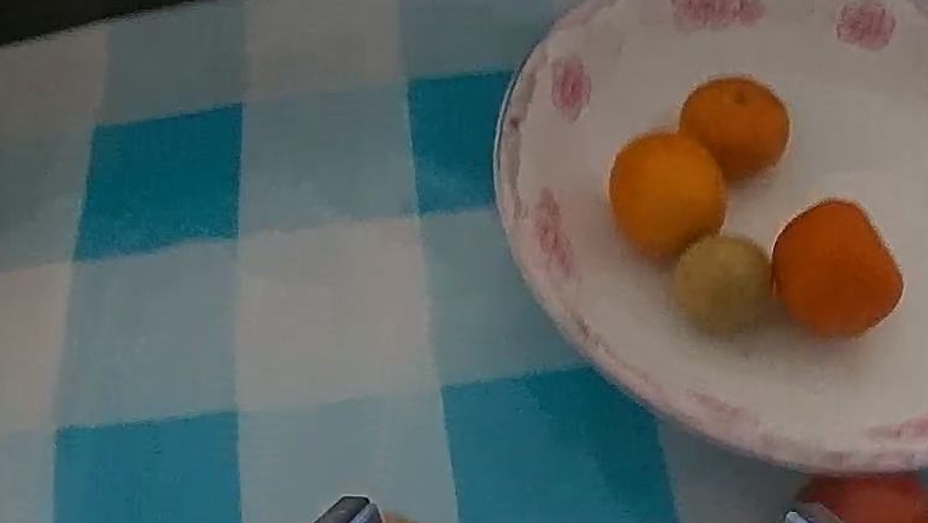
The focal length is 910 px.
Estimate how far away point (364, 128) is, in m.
0.287
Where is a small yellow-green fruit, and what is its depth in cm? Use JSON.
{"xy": [722, 282], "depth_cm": 23.5}
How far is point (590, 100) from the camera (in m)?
0.277
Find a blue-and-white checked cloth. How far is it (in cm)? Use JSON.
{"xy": [241, 293], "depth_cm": 25.3}
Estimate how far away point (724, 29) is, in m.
0.297
